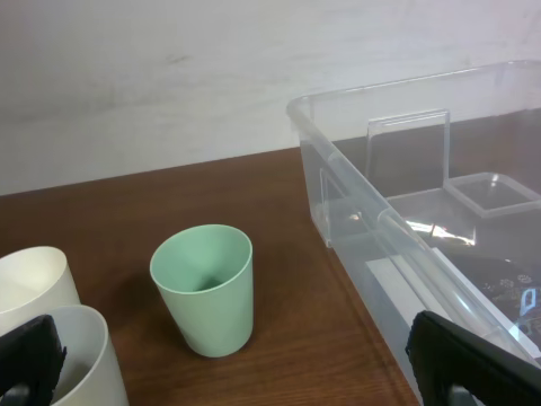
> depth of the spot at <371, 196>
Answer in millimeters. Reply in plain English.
The spot at <371, 196> sits 220mm from the camera.
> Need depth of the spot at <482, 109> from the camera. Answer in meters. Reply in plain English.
Measured from the camera, the spot at <482, 109> is 0.44m away.
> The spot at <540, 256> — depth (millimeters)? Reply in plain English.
Along the camera's viewing axis, the spot at <540, 256> is 359mm out.
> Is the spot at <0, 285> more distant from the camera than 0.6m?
Nope.
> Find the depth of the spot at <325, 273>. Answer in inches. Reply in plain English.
In camera coordinates, the spot at <325, 273> has a depth of 14in.
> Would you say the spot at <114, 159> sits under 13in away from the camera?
Nope.
